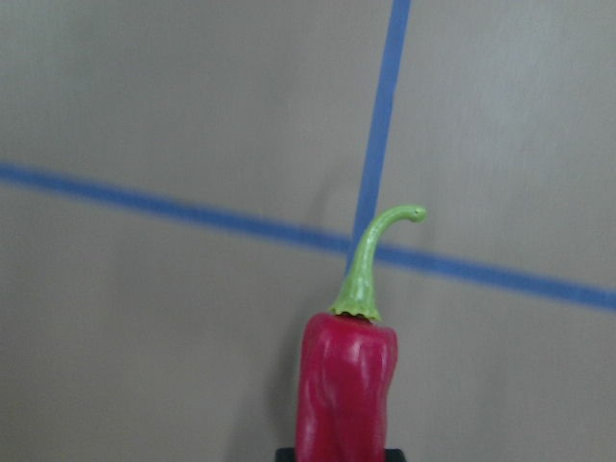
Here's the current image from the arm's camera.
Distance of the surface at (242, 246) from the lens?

About 0.233 m

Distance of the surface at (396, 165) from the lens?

About 0.237 m

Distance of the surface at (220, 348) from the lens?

About 0.224 m

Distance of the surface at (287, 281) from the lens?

About 0.229 m

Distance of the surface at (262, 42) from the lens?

About 0.253 m

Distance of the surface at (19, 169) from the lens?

About 0.247 m

